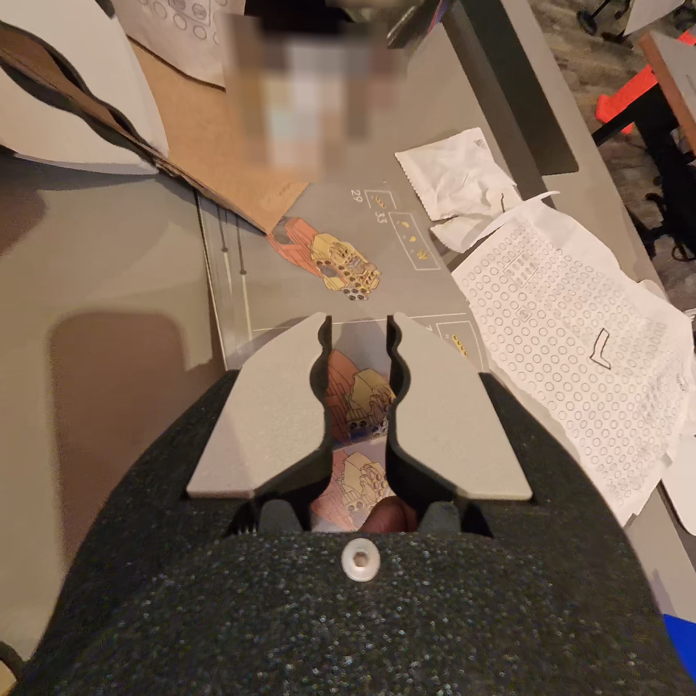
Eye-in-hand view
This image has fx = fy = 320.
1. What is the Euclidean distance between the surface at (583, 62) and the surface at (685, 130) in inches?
92
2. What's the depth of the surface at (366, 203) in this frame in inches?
8
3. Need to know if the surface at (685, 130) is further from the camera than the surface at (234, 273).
Yes.
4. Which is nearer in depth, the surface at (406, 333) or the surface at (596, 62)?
surface at (406, 333)
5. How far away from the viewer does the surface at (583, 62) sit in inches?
97
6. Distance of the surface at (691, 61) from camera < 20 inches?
No.
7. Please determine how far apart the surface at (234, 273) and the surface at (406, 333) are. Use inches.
4
